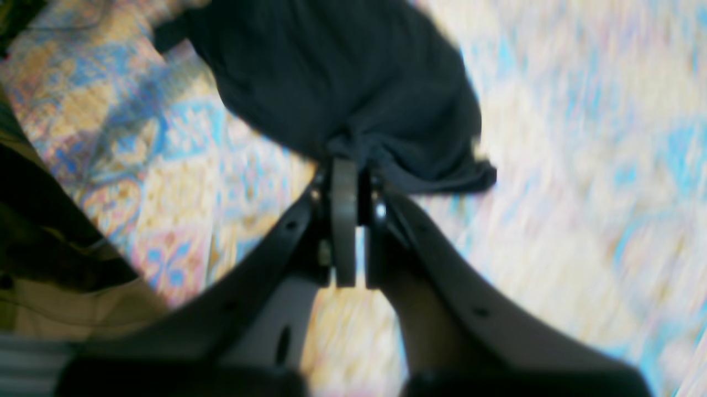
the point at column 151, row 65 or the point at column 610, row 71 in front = point at column 610, row 71
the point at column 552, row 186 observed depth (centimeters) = 28
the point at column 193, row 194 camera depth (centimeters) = 35
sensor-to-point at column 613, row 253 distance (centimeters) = 24
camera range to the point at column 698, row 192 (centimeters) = 25
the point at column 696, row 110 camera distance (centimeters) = 28
